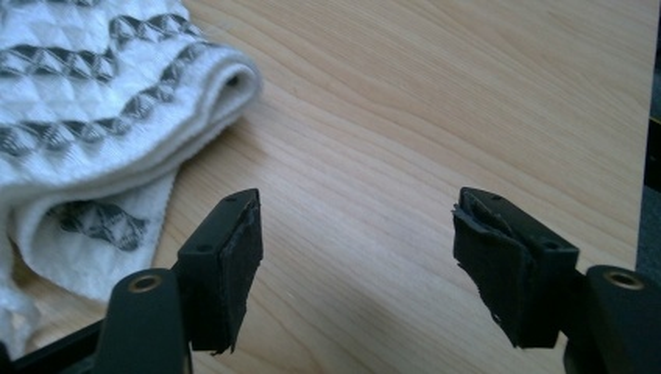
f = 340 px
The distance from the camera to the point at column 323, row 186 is 15.2 centimeters.
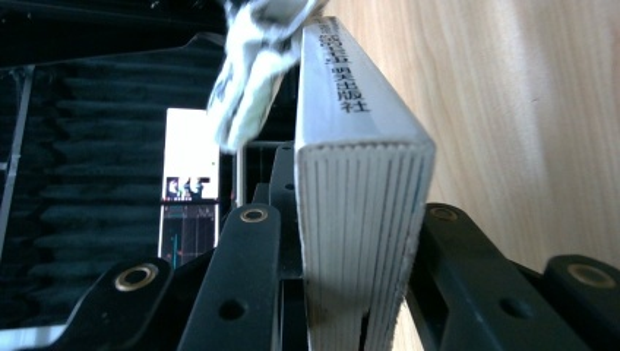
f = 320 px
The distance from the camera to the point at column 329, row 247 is 6.4 centimeters.
